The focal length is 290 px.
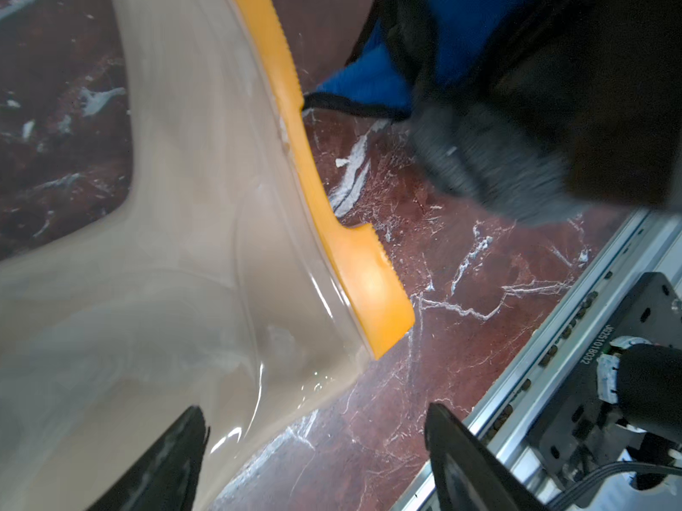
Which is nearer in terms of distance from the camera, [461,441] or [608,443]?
[461,441]

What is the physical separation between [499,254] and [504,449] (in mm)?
143

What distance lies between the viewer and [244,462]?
16.8 cm

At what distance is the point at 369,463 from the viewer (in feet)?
0.645

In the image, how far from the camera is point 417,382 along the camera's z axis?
0.698ft

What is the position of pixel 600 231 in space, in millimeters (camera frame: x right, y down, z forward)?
(235, -21, 287)

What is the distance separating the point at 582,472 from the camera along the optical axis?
0.780 ft

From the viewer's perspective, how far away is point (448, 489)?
8.5 centimetres

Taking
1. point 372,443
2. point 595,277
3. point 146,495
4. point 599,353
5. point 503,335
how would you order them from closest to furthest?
1. point 146,495
2. point 372,443
3. point 503,335
4. point 599,353
5. point 595,277

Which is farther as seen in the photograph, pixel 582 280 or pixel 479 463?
pixel 582 280

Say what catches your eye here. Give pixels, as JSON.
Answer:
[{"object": "beige boot", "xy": [172, 265]}]

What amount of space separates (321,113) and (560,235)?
23.0 cm

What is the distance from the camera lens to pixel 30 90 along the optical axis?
14.0cm

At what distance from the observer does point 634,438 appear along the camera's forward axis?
0.868 feet

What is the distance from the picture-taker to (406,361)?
21.1cm

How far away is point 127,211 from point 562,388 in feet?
1.135

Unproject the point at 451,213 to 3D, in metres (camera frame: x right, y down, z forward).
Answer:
(0.083, -0.031, 0.231)

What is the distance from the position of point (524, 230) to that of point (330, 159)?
0.176 meters
